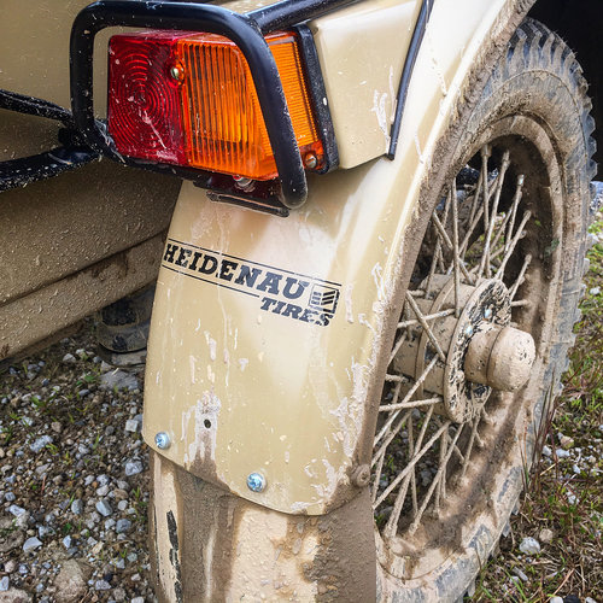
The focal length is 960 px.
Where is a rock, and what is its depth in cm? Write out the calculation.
Position in the image: (118, 380)
Edges: (100, 379), (138, 381)
Apparent size = √((138 - 100)² + (381 - 379)²) = 38 px
True size ≈ 5.1 cm
Depth = focal length × true size / apparent size = 960 × 5.1 / 38 = 128.8 cm
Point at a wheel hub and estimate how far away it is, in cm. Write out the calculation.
Position in the image: (466, 346)
Edges: (462, 284), (469, 420)
Apparent size = √((469 - 462)² + (420 - 284)²) = 136 px
True size ≈ 12.8 cm
Depth = focal length × true size / apparent size = 960 × 12.8 / 136 = 90.4 cm
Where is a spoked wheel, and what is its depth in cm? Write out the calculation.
Position in the image: (483, 325)
Edges: (410, 599), (550, 35)
Apparent size = √((550 - 410)² + (599 - 35)²) = 581 px
True size ≈ 58.5 cm
Depth = focal length × true size / apparent size = 960 × 58.5 / 581 = 96.7 cm
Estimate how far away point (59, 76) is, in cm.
83.1
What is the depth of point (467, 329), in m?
0.906
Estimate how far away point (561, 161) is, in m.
0.968
